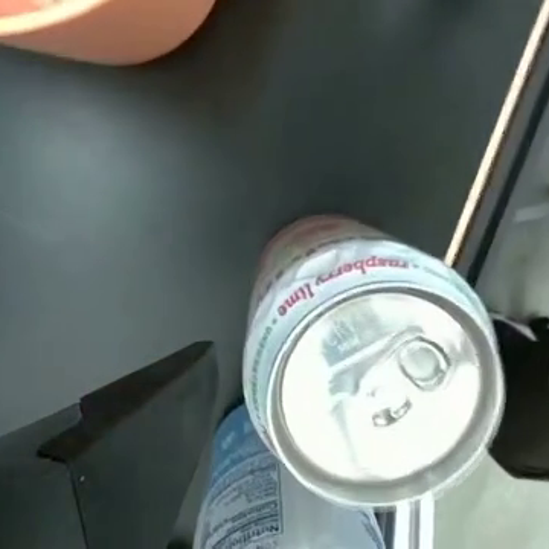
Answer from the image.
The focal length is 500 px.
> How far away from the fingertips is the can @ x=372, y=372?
That's about 0.5 inches.
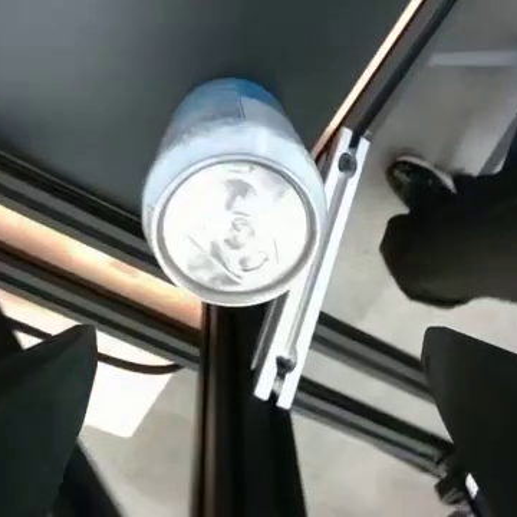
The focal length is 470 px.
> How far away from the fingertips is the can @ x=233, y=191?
That's about 1.8 inches.
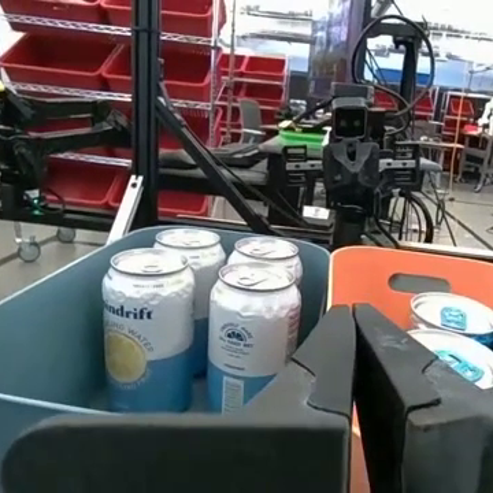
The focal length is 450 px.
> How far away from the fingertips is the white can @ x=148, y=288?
That's about 9.3 inches.
